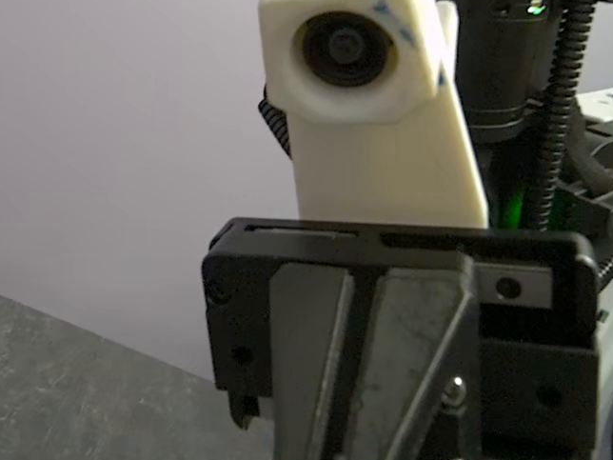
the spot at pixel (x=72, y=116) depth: 29.3 inches
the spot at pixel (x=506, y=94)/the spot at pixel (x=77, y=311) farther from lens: The spot at pixel (x=77, y=311)
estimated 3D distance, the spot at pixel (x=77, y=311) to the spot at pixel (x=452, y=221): 27.9 inches
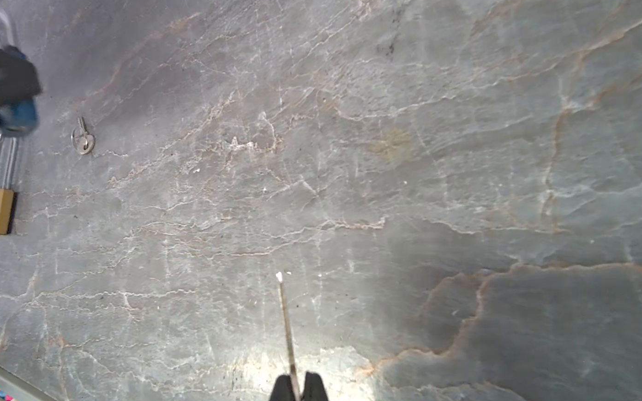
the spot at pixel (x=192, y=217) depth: 8.2 inches
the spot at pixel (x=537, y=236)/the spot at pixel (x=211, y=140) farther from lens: The spot at pixel (x=211, y=140)
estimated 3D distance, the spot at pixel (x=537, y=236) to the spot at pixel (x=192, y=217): 7.6 inches
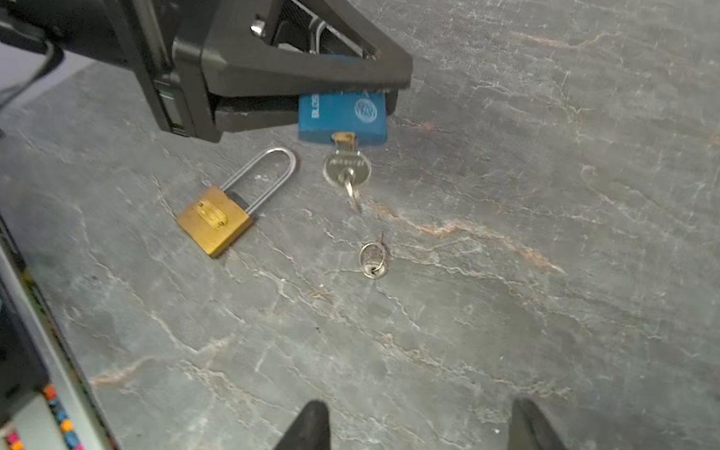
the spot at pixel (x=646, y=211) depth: 12.6 inches
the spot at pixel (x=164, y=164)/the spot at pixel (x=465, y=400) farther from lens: The spot at pixel (x=164, y=164)
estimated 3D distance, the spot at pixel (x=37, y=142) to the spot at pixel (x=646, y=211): 24.8 inches
